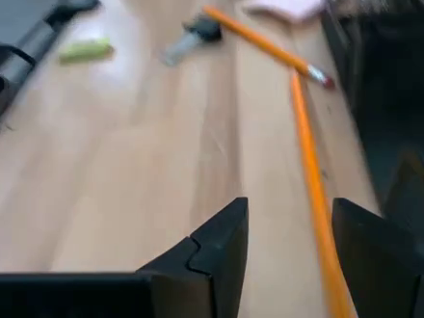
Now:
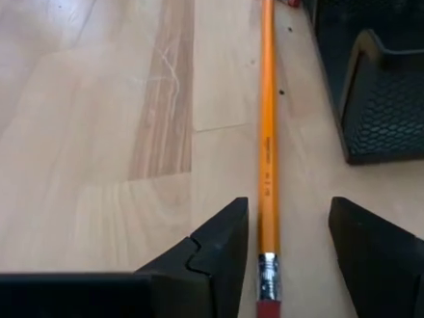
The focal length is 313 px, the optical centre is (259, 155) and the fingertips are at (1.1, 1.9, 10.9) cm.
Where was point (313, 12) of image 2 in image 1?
[352, 95]
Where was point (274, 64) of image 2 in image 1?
[316, 145]
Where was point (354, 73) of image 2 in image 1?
[399, 180]
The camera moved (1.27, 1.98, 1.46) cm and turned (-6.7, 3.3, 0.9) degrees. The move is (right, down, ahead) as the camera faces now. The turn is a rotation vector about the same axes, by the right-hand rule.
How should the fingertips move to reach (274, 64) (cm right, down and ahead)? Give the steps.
Match in image 1: (316, 145)
Lens distortion: small
Without the rotation = (316, 145) rotated by (6.7, -3.3, -0.9) degrees = (298, 108)
Parallax in y = 108 − 64 = 44 px
Pixels from centre = 108 − 155 = -47 px
Depth = (focal length × move down − pixels from centre × move ahead) / parallax = (313 × 1.98 − (-47) × 1.46) / 44 = (619.74 − (-68.62)) / 44 = 688.36 / 44 = 15.6 cm
Right of the camera = (x − centre x) × depth / focal length = (274 − 259) × 15.6 / 313 = 0.7 cm
Down from the camera = (y − centre y) × depth / focal length = (64 − 155) × 15.6 / 313 = -4.5 cm
From the fingertips = (right, down, depth) − fingertips = (0.7, -4.5, 15.6) − (1.1, 1.9, 10.9) = (-0.4, -6.4, 4.7) cm
Is that point where the fingertips would close? no
